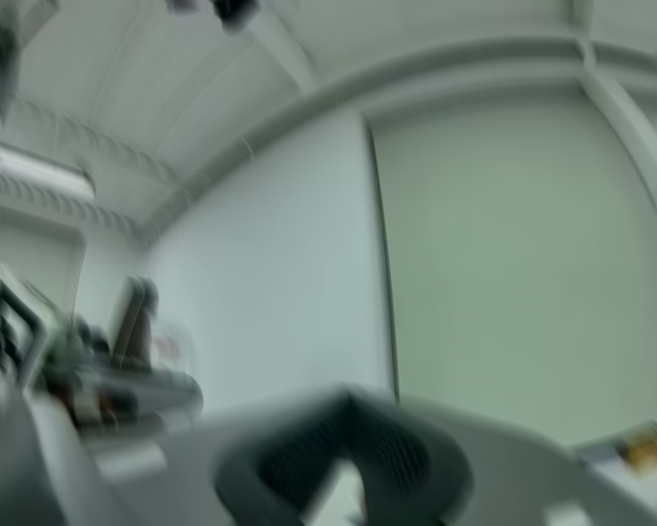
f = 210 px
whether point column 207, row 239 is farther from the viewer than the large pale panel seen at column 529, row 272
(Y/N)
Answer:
Y
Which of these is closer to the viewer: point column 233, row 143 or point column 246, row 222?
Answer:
The closer one is point column 246, row 222.
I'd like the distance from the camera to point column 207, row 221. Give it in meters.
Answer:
Somewhere near 1.86 m.
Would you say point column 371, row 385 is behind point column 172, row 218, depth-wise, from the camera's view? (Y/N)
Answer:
N
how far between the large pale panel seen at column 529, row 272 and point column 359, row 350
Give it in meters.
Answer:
I'd say 0.81 m.
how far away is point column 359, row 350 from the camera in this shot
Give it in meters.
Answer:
Roughly 0.79 m from the viewpoint.
